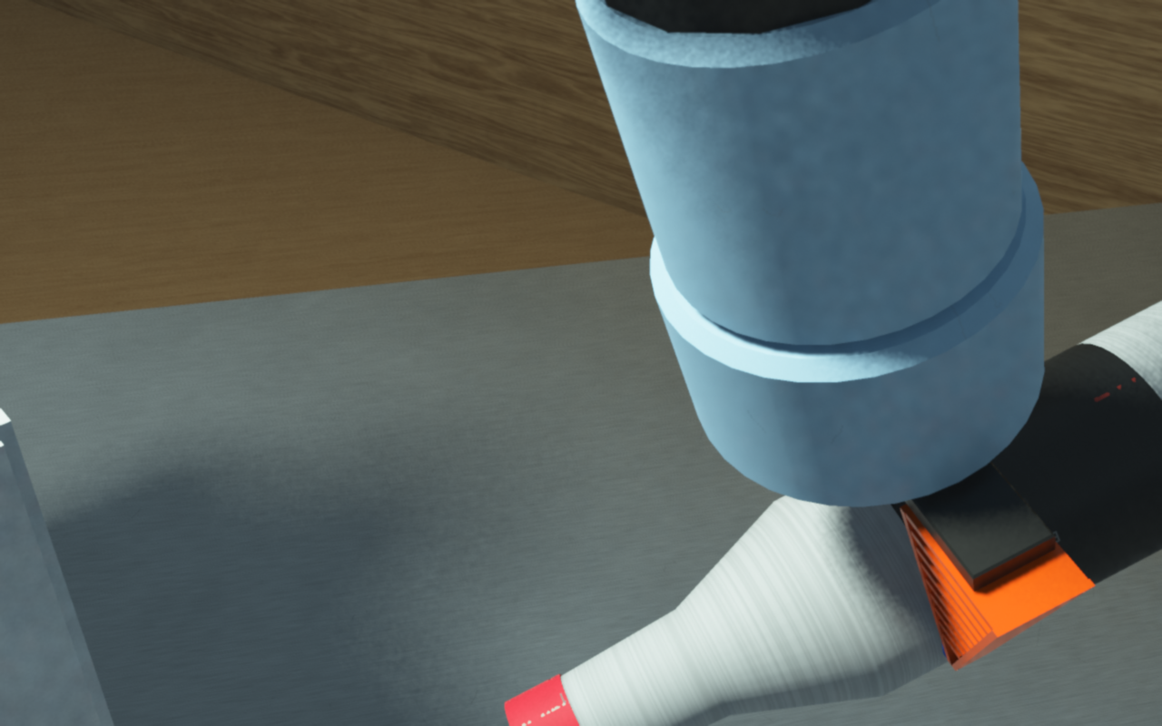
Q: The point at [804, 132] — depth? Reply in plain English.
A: The point at [804, 132] sits about 178 mm away.
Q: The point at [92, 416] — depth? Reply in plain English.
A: The point at [92, 416] sits about 724 mm away.
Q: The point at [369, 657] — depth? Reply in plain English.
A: The point at [369, 657] sits about 578 mm away.
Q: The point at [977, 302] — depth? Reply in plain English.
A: The point at [977, 302] sits about 215 mm away.
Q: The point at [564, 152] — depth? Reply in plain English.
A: The point at [564, 152] sits about 2795 mm away.
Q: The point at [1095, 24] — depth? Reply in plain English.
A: The point at [1095, 24] sits about 1974 mm away.
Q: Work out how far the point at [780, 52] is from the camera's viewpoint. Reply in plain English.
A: It's roughly 169 mm from the lens.
